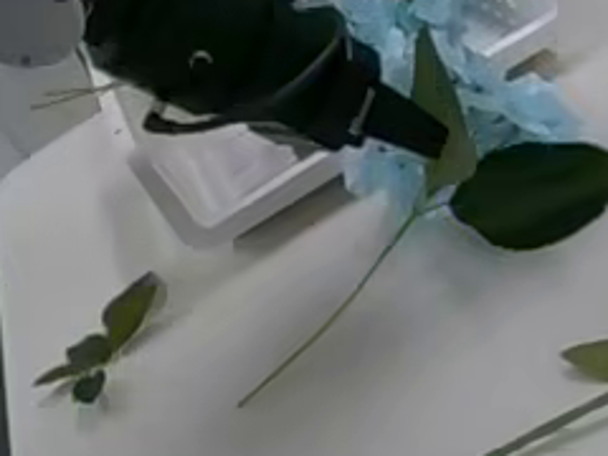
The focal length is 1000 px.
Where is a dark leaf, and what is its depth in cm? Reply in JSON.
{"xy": [518, 198], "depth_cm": 64.1}
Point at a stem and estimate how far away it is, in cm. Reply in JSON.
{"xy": [409, 221], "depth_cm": 70.7}
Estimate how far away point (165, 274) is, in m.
0.830
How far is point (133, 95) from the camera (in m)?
0.898
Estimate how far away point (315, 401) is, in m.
0.631
